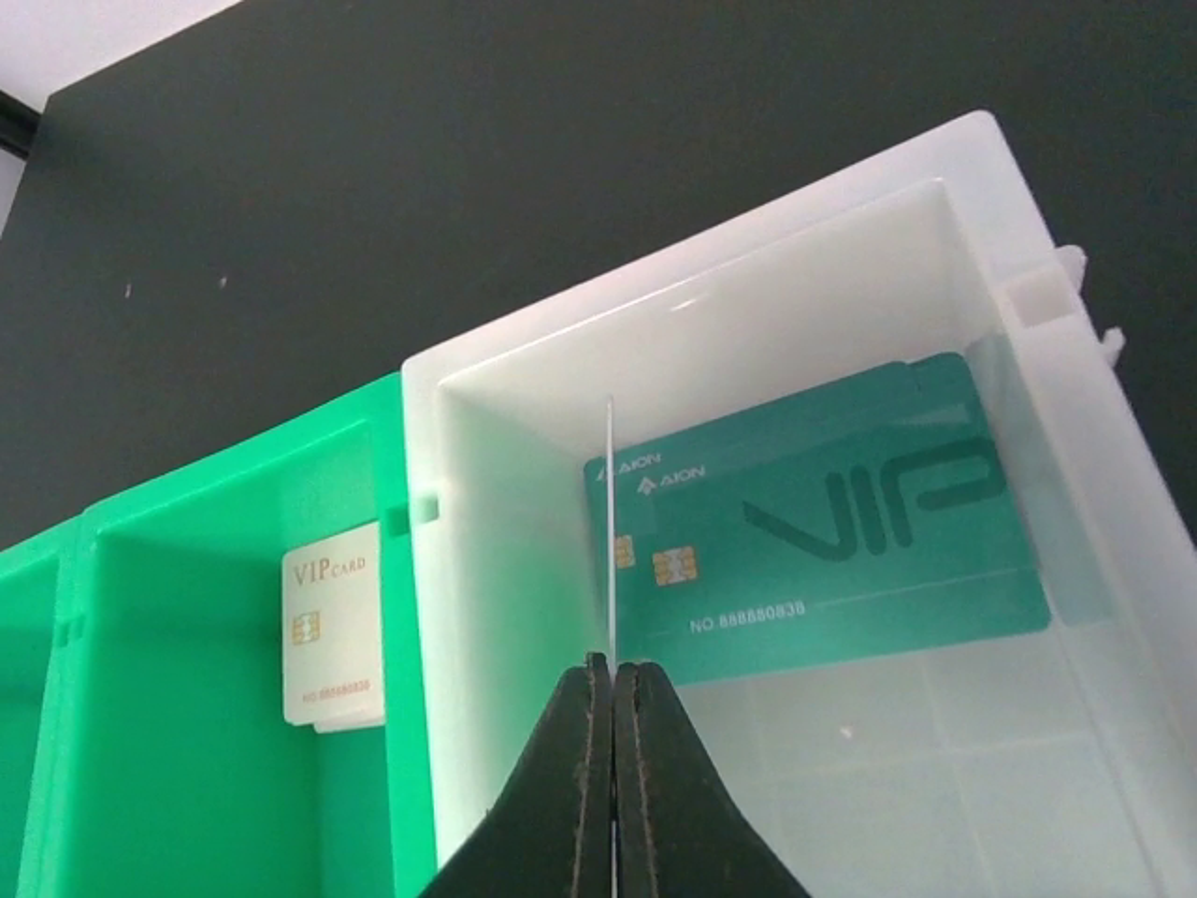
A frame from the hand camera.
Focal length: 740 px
Prompt: What's the straight distance from the teal VIP card at x=825, y=524 over to the white bin at x=1016, y=766? Measure in centimetres.
Response: roughly 6 cm

Prompt: How long would the teal VIP card be if I held it up to a ruler? Measure in centimetres.
Response: roughly 9 cm

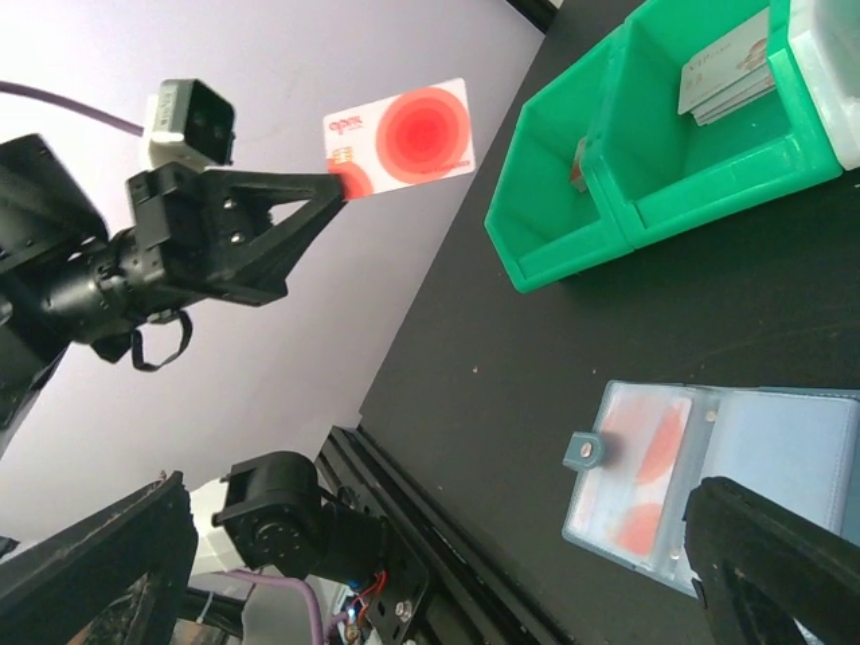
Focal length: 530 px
Prompt: How long would the red-marked card be if I held it up to a ruler? Measure in centimetres.
Response: roughly 8 cm

